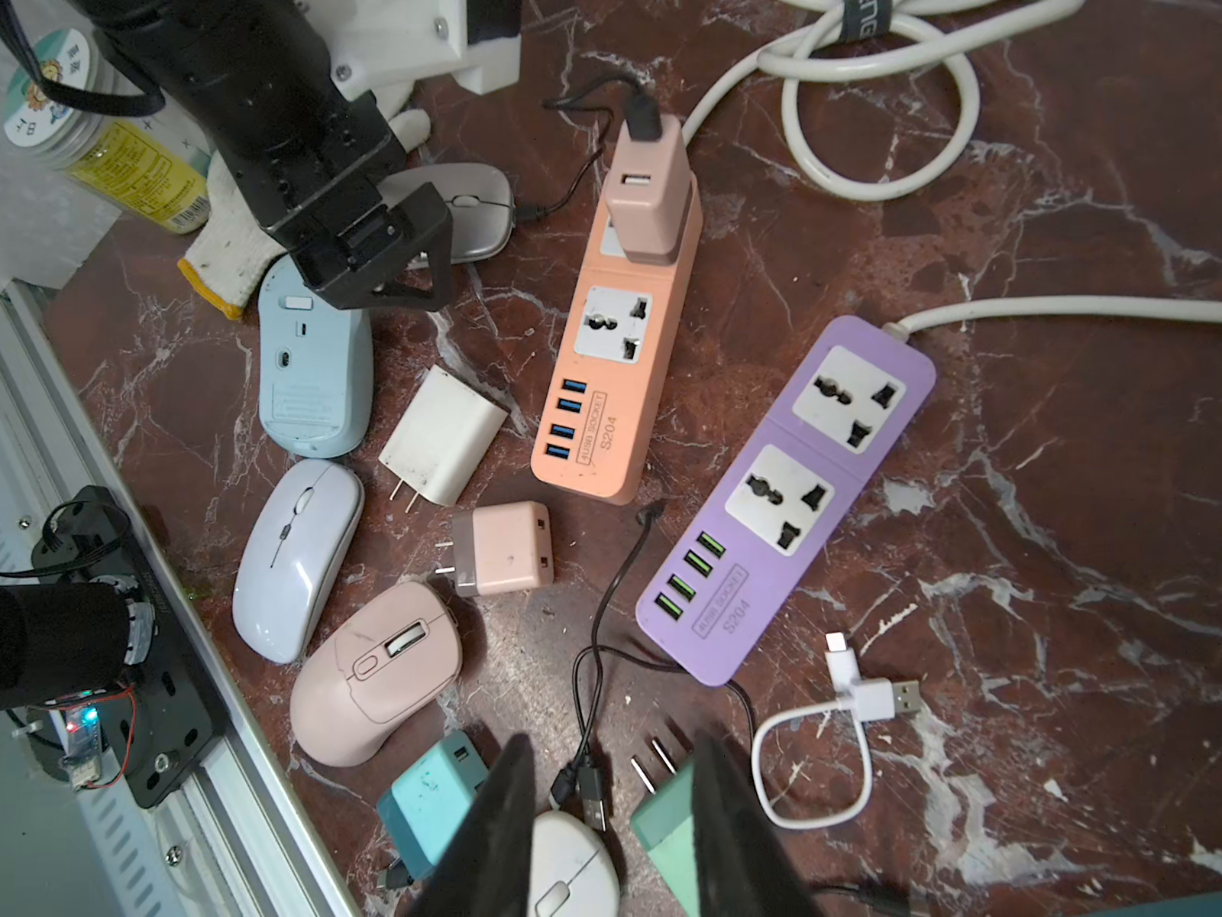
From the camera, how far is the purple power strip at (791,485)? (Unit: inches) 8.7 inches
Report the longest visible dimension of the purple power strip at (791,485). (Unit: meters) 0.158 meters
